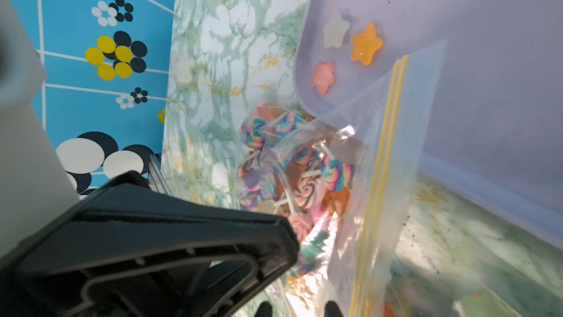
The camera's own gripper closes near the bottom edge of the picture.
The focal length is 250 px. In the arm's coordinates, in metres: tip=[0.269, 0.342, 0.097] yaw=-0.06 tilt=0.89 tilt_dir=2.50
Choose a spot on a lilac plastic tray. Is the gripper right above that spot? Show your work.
Lilac plastic tray: at (530, 140)
Where the gripper would land: (394, 258)
Offset right in the image ≈ 0.061 m
Offset up in the image ≈ 0.065 m
Image right, in the arm's axes = (cos(yaw), sin(yaw)) = (cos(-0.06), sin(-0.06)) = (0.998, -0.060)
Image up, in the arm's axes = (-sin(yaw), cos(yaw)) = (0.060, 0.998)
Move = offset right * image right + offset up * image up = 0.061 * (0.998, -0.060) + 0.065 * (0.060, 0.998) = (0.065, 0.061) m
Goal = tip + move = (0.269, 0.342) + (0.065, 0.061) = (0.334, 0.403) m
Distance to move = sqrt(0.065^2 + 0.061^2) = 0.089 m
Lined up (within 0.02 m)? 0.089 >= 0.02, so no
